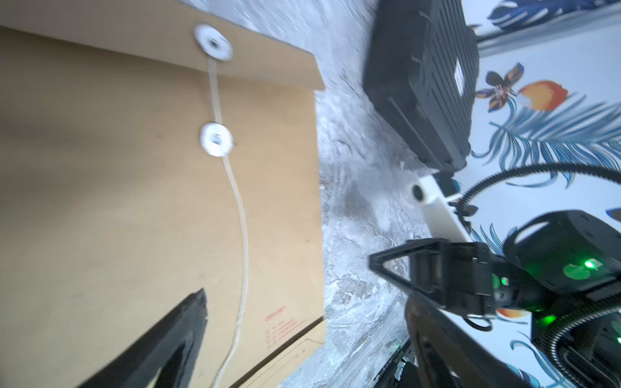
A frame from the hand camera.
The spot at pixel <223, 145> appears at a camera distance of 18.0 cm.
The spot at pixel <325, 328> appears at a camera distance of 30.4 cm.
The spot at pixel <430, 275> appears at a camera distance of 24.9 cm.
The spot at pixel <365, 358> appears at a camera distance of 40.0 cm.
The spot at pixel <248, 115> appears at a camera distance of 19.4 cm.
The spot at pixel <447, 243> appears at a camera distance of 24.8 cm.
